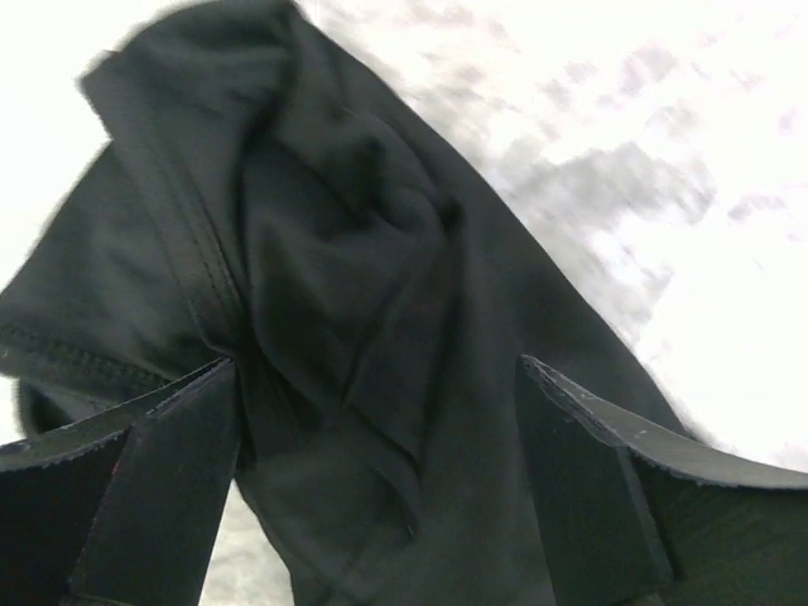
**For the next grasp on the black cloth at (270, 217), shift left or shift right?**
Left.

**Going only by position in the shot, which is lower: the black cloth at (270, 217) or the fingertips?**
The fingertips.

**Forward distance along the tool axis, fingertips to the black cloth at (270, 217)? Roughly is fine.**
0.03 m.

